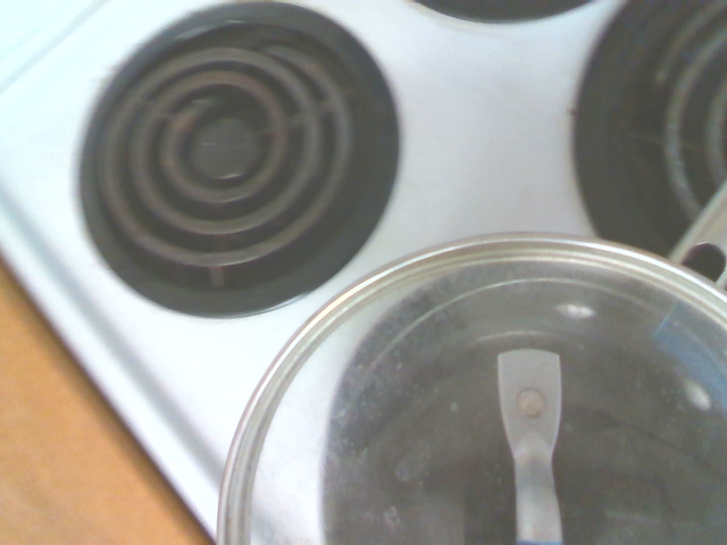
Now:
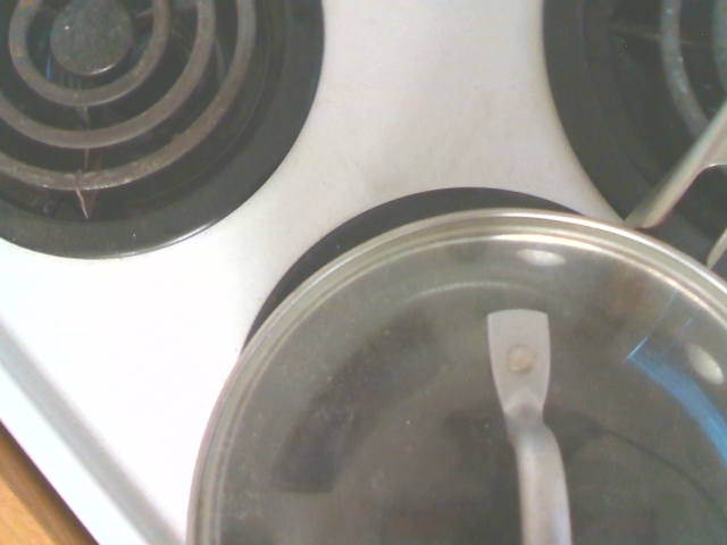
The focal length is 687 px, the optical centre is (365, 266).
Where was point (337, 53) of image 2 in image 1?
[410, 160]
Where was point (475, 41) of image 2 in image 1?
[517, 149]
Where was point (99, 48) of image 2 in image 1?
[229, 159]
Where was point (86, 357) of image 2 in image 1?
[215, 395]
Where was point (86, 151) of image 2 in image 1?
[219, 236]
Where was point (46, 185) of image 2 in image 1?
[187, 263]
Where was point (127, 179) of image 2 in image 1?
[249, 258]
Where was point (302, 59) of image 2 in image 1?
[383, 165]
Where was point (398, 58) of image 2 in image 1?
[457, 163]
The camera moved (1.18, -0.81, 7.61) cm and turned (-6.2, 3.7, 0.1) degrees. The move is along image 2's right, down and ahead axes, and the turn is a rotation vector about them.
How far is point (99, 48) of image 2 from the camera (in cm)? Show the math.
In image 1: (229, 159)
Lens distortion: small
Without the rotation = (229, 159) rotated by (6.2, -3.7, -0.1) degrees = (178, 79)
Parallax in x = 178 - 99 = 79 px
Pixels from centre = 178 - 365 = -187 px
Depth = (focal length * move right - pixels from centre * move ahead) / parallax = (687 * 1.18 - (-187) * 7.61) / 79 = (810.66 - (-1423.07)) / 79 = 2233.73 / 79 = 28.3 cm
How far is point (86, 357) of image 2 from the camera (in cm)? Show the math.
In image 1: (215, 395)
Lens distortion: small
Without the rotation = (215, 395) rotated by (6.2, -3.7, -0.1) degrees = (170, 321)
Parallax in x = 170 - 86 = 84 px
Pixels from centre = 170 - 365 = -195 px
Depth = (focal length * move right - pixels from centre * move ahead) / parallax = (687 * 1.18 - (-195) * 7.61) / 84 = (810.66 - (-1483.95)) / 84 = 2294.61 / 84 = 27.3 cm
